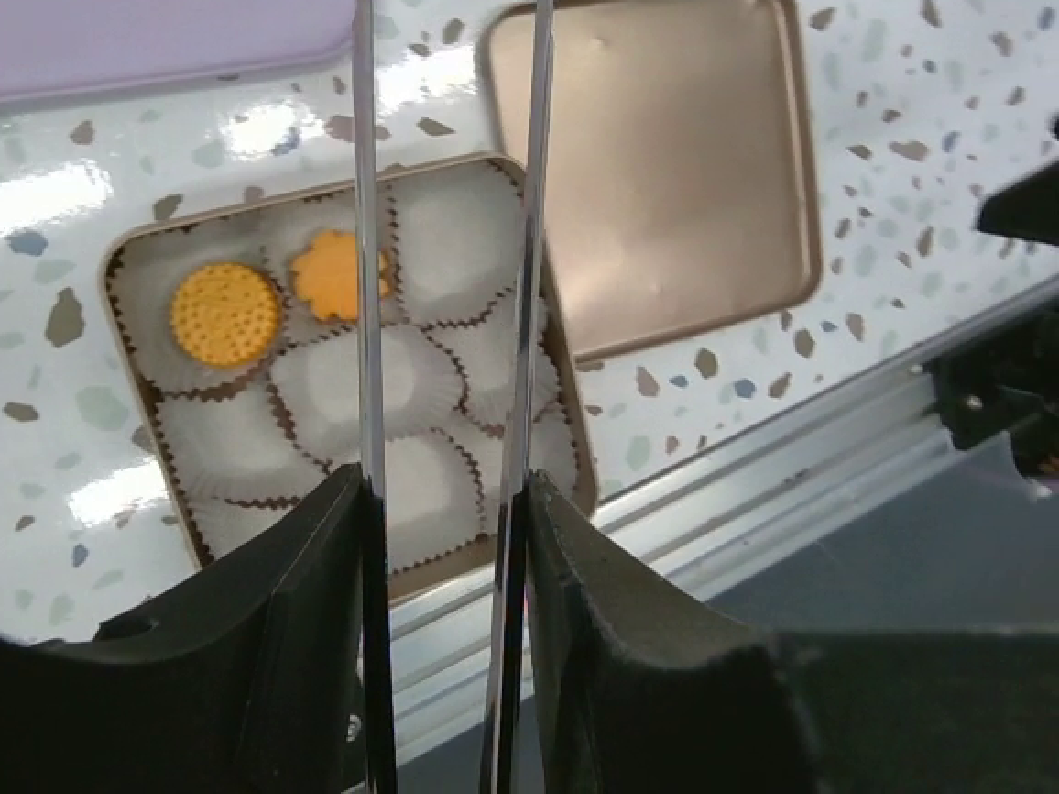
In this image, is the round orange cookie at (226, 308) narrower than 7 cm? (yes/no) yes
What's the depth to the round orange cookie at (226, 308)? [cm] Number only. 31.7
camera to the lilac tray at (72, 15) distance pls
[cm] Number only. 29.9
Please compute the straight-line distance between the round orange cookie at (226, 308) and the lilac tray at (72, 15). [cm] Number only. 13.8
